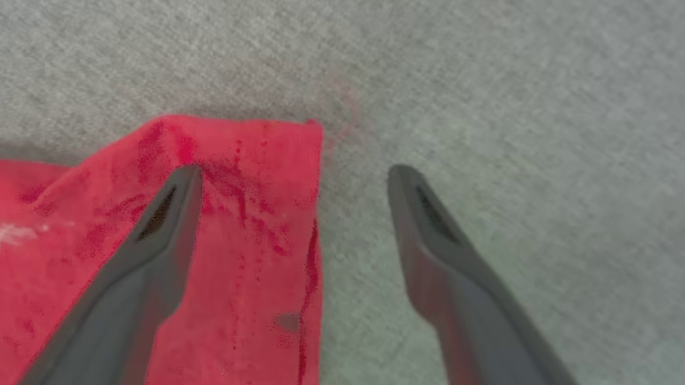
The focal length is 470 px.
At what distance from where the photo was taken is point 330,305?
13.0 centimetres

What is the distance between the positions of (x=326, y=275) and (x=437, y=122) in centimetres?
5.0

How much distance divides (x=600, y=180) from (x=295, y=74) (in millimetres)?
89

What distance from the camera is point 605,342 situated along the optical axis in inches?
5.89

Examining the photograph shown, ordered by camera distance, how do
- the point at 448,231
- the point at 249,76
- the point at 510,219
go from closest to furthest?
1. the point at 448,231
2. the point at 249,76
3. the point at 510,219

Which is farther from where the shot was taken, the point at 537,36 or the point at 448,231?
the point at 537,36

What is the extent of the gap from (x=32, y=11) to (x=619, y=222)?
16.5 cm

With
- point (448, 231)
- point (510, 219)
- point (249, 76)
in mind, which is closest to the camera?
point (448, 231)

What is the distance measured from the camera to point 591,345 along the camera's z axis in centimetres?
14.9

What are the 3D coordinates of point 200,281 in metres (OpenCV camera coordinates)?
(-0.037, 0.023, 0.118)

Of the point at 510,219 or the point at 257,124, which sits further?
the point at 510,219

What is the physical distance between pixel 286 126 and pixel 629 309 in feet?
0.386

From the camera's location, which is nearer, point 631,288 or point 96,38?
point 96,38

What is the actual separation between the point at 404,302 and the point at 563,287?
47 mm

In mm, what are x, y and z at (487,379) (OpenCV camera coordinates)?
(20, 26, 69)

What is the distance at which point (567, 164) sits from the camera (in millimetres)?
133

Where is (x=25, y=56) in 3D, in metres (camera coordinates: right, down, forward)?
(-0.077, -0.033, 0.101)

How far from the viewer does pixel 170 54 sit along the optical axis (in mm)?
107

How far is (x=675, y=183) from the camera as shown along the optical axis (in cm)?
14.2

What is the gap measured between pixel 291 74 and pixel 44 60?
6.0 centimetres

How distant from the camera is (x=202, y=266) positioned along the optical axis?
0.117 metres

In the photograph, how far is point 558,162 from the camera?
0.435 feet

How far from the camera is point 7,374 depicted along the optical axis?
0.391 ft
